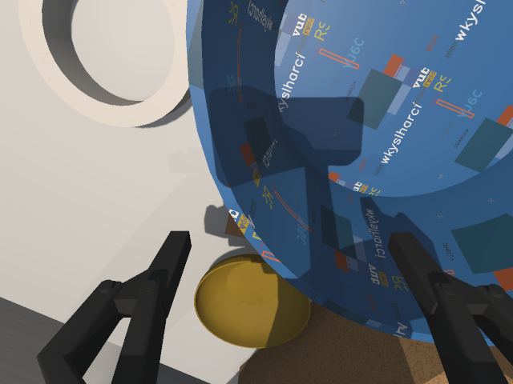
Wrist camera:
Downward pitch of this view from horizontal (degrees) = 65
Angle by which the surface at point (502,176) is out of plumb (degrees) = 12
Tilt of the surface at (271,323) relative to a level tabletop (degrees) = 45
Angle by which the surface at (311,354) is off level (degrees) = 90
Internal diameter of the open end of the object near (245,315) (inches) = 3.6
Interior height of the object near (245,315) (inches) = 1.1
